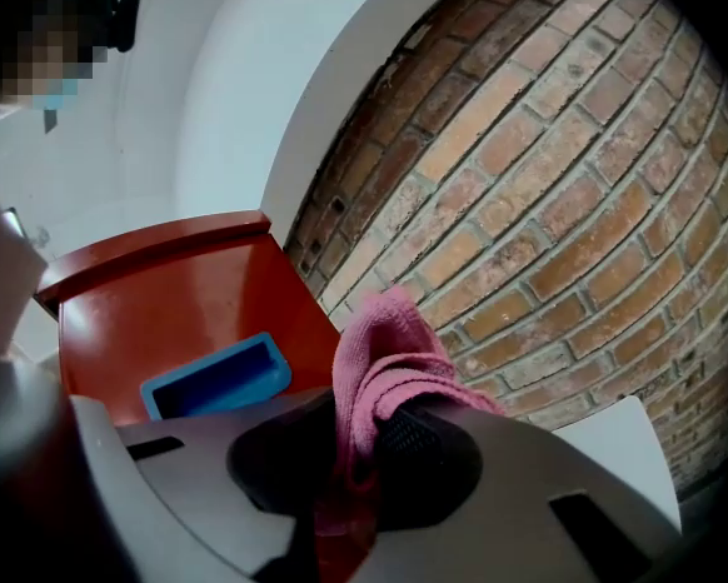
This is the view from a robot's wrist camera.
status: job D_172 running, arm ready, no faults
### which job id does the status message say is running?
D_172

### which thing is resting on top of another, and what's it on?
a blue tray on a red surface

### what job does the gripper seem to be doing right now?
picking up or moving a pink cloth

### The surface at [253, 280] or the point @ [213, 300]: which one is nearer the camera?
Of the surface at [253, 280] and the point @ [213, 300], the shallower in depth is the point @ [213, 300].

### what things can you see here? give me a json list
["pink cloth", "blue tray", "red box-like furniture", "brick wall", "gripper", "person with blurred face"]

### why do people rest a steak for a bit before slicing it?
so it keeps more of its juices

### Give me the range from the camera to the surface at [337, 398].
The camera is separated from the surface at [337, 398] by 8.9 cm.

